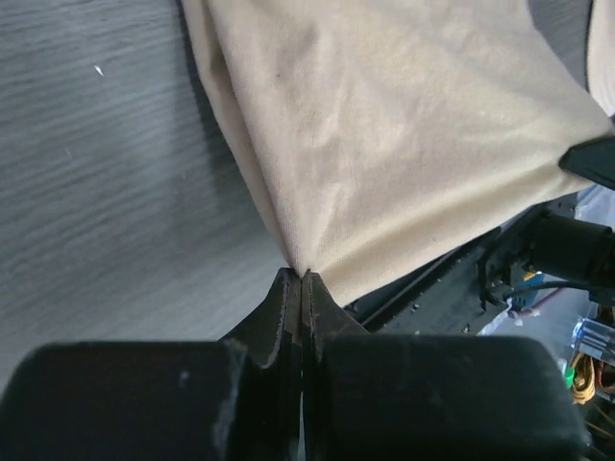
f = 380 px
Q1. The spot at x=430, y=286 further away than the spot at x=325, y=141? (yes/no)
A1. yes

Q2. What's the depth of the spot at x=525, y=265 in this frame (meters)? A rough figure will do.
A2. 0.39

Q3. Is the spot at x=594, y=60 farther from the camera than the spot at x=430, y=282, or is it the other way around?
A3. spot at x=594, y=60

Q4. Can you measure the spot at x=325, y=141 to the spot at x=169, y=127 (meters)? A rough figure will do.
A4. 0.07

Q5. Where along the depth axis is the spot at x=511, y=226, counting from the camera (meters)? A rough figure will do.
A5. 0.38

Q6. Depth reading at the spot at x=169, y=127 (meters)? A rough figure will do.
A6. 0.15

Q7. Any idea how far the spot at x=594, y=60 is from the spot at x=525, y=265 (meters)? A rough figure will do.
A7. 0.22

